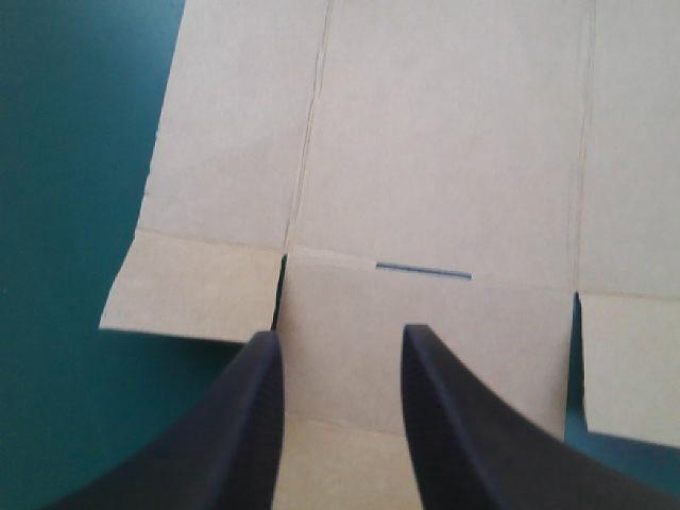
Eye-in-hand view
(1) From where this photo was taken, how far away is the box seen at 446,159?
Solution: around 0.340 m
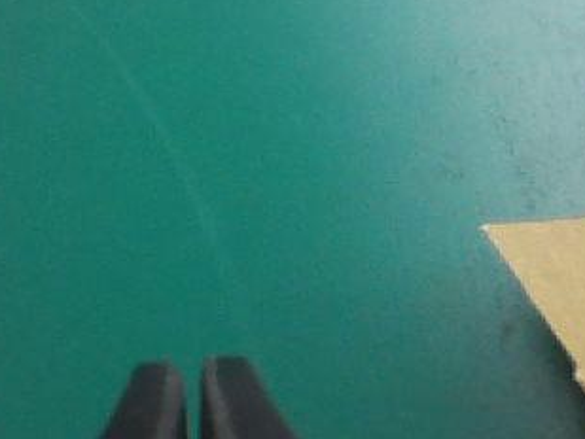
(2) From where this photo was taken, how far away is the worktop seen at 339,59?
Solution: around 0.497 m
